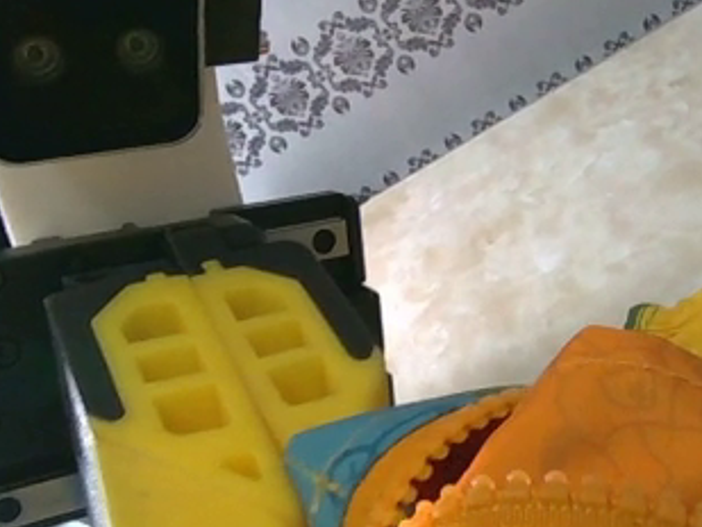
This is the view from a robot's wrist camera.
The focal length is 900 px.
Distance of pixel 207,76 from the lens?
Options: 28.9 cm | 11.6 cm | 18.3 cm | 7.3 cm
18.3 cm
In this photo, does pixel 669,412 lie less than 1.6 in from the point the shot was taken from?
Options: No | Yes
No
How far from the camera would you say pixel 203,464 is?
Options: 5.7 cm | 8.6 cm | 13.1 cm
13.1 cm
